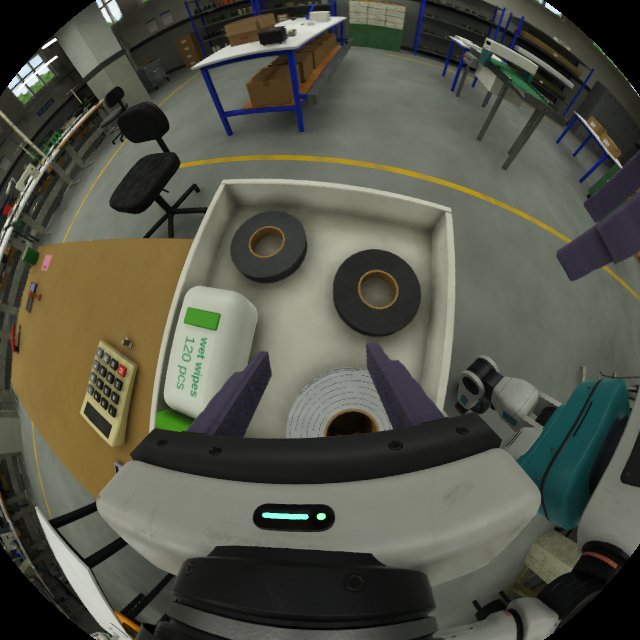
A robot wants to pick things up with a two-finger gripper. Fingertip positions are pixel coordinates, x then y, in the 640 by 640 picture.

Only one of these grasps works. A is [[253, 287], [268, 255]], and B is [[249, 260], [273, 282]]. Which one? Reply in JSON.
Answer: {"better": "A", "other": "too_narrow"}

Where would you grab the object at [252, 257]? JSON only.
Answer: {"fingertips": [[232, 268], [261, 252]]}

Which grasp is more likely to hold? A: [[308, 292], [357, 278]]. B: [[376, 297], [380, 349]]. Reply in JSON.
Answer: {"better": "B", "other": "finger_hits_object"}

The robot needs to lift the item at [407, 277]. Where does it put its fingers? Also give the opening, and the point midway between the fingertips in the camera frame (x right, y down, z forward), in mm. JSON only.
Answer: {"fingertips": [[379, 305], [383, 340]], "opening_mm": 59, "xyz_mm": [103, 4, 383]}

